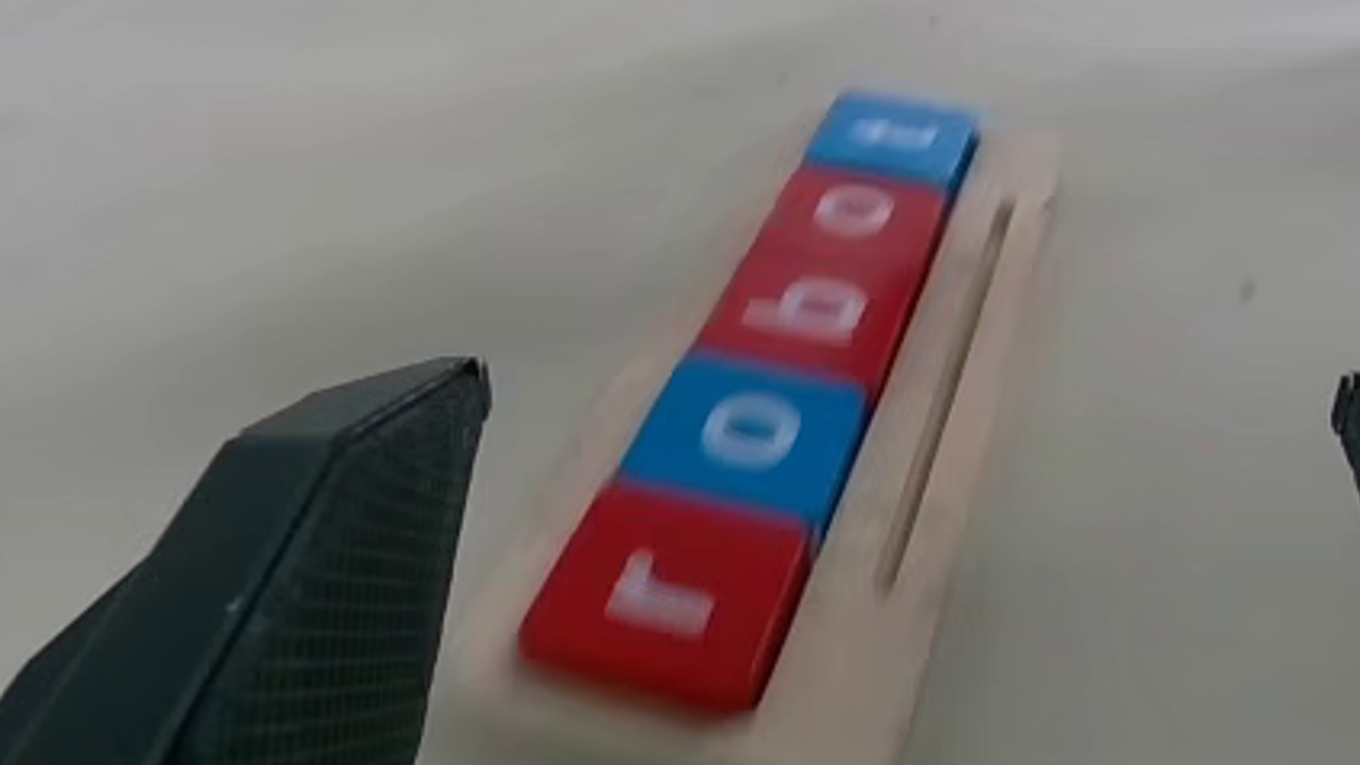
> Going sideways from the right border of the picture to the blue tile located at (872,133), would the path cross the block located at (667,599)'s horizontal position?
No.
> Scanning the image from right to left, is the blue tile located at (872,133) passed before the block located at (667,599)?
Yes.
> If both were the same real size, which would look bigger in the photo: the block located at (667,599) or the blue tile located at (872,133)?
The block.
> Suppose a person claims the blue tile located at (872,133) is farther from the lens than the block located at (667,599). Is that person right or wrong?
Right.
